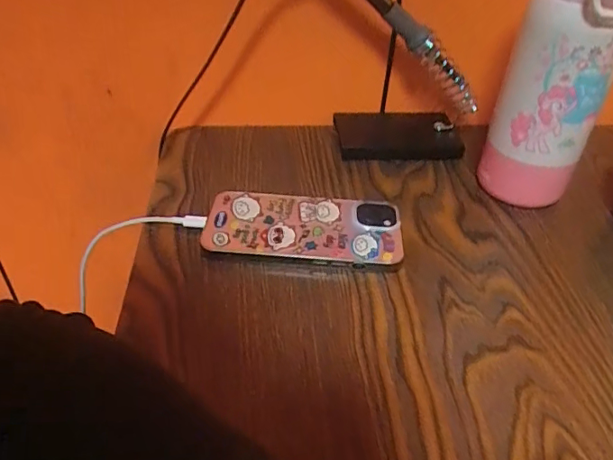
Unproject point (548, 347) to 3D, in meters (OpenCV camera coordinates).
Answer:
(0.146, 0.071, 0.308)

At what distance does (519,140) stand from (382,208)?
0.109 m

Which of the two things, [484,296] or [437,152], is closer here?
[484,296]

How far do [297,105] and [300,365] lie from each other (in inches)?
16.87

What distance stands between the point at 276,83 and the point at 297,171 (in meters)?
0.180

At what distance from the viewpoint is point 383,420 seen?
0.882ft

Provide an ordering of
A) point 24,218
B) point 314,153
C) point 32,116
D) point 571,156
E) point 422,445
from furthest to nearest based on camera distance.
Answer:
point 24,218, point 32,116, point 314,153, point 571,156, point 422,445

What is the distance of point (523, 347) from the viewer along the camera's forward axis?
306 mm

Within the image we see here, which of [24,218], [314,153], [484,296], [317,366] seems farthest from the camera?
[24,218]

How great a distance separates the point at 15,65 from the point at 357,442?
0.396m

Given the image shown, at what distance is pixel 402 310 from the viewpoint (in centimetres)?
32.3

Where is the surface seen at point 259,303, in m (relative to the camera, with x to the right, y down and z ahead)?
(-0.030, 0.047, 0.326)

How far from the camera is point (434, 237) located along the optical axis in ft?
1.225

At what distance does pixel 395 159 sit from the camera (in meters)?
0.443

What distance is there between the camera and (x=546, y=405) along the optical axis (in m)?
0.279

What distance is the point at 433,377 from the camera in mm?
290

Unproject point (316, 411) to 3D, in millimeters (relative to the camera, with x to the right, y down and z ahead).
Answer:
(6, 98, 276)

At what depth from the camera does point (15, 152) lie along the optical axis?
57.5 cm

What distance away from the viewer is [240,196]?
38.8 cm

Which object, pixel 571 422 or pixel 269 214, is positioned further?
pixel 269 214

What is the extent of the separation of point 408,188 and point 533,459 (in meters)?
0.220

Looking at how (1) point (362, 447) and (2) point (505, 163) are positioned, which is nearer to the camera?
(1) point (362, 447)

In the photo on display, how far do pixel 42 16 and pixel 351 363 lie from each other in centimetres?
27.2
